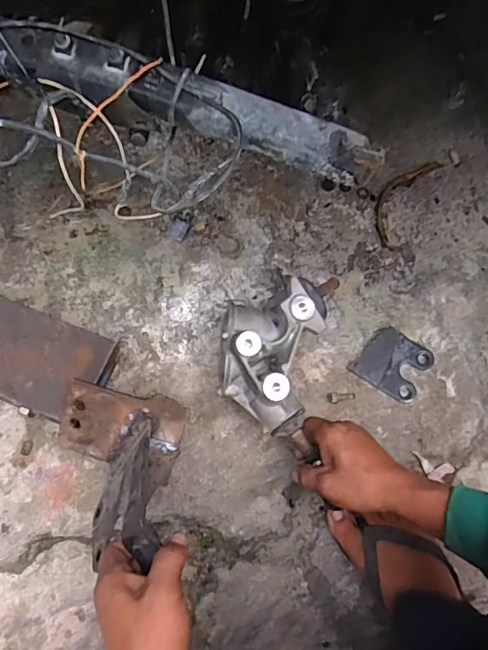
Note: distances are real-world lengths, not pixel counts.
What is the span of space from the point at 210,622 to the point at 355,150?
0.540m

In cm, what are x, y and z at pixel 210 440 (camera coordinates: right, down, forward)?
(-4.1, 14.4, 60.6)

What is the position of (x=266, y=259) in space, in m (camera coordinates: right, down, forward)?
(0.033, -0.094, 0.701)

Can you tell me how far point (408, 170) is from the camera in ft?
2.537

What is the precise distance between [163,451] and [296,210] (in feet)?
1.354

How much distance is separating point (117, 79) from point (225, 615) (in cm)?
57.6

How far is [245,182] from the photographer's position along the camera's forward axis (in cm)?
74.8

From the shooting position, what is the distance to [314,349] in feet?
2.168

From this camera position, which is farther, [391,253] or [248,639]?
[391,253]

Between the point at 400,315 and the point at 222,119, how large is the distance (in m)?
0.418

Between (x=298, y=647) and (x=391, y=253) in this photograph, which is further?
(x=391, y=253)

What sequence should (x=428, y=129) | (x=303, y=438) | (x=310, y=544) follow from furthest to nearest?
(x=428, y=129) → (x=310, y=544) → (x=303, y=438)

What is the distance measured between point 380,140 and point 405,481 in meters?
0.575

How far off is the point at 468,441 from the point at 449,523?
26.5 centimetres

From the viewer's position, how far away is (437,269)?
717 mm

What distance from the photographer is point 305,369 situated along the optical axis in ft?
2.137

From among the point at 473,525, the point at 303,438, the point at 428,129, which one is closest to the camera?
the point at 473,525

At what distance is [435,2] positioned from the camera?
934mm

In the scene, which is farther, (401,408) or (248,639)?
(401,408)

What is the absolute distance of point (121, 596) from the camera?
0.374m

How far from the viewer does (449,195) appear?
767mm

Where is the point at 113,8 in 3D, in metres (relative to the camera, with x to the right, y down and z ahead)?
(-0.218, -0.527, 0.813)

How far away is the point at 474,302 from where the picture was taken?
703 mm
